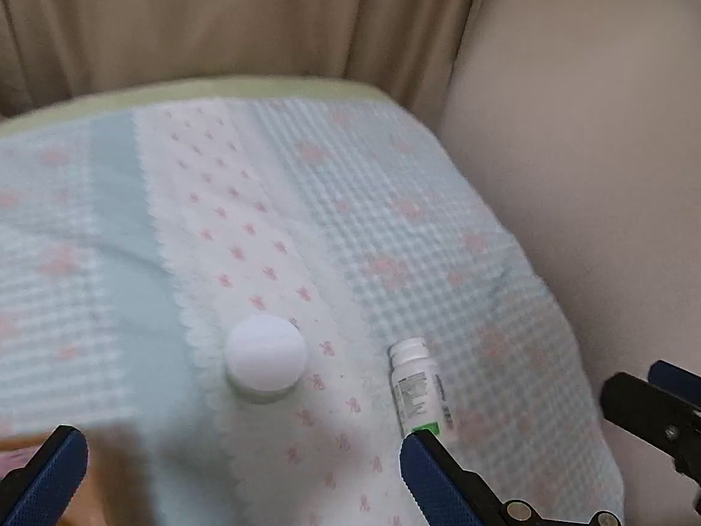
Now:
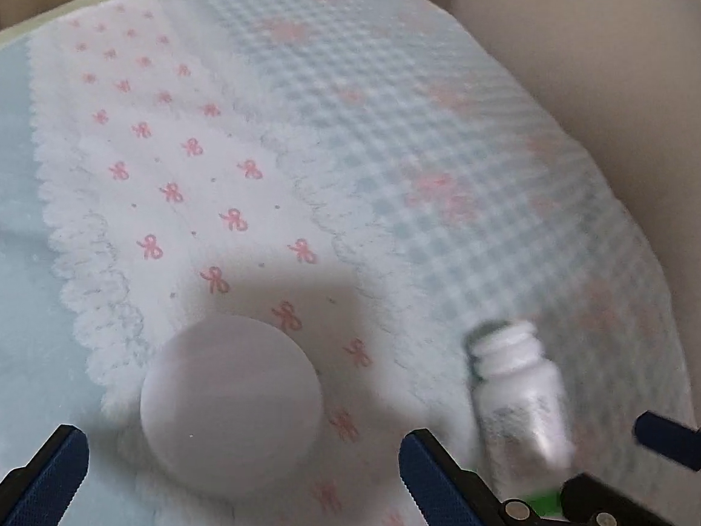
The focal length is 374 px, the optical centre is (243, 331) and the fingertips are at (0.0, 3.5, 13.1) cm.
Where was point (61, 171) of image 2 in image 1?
[169, 227]
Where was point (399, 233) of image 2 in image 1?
[357, 290]
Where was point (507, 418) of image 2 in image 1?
[403, 384]
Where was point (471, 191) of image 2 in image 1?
[406, 269]
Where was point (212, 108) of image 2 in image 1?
[260, 206]
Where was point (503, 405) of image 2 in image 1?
[402, 378]
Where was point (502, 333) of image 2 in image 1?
[405, 342]
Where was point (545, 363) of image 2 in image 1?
[429, 358]
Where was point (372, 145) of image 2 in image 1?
[349, 239]
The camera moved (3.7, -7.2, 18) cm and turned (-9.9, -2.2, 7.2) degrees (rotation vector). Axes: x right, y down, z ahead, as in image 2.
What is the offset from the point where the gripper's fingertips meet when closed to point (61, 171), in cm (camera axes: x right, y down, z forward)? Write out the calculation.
In image 1: (169, 227)
Lens distortion: too large to triangulate
Depth by eye ≈ 22.5 cm
Right of the camera ≈ -12.9 cm
Down from the camera ≈ -11.3 cm
From the fingertips = (right, down, depth) − fingertips = (-12.9, -11.3, 22.5) − (0.0, 3.5, 13.1) = (-12.9, -14.8, 9.4) cm
Between the fingers? no
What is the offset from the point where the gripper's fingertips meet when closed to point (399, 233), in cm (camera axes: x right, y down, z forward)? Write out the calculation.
In image 1: (357, 290)
Lens distortion: too large to triangulate
Depth by eye ≈ 21.1 cm
Right of the camera ≈ 9.6 cm
Down from the camera ≈ -6.1 cm
From the fingertips = (right, down, depth) − fingertips = (9.6, -6.1, 21.1) − (0.0, 3.5, 13.1) = (9.6, -9.6, 8.0) cm
Between the fingers? no
